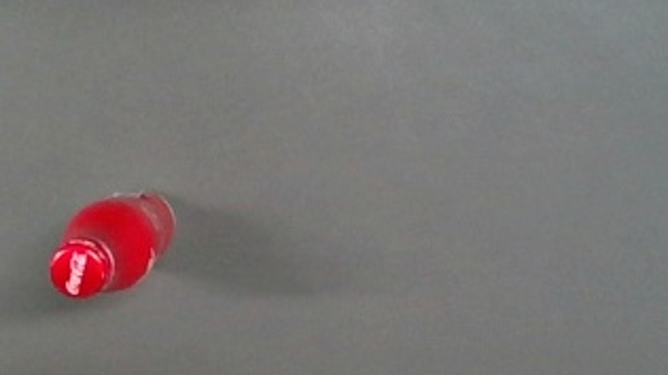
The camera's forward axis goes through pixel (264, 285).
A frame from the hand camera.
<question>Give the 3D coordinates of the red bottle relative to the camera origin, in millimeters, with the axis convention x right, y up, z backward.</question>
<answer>(-77, 23, -425)</answer>
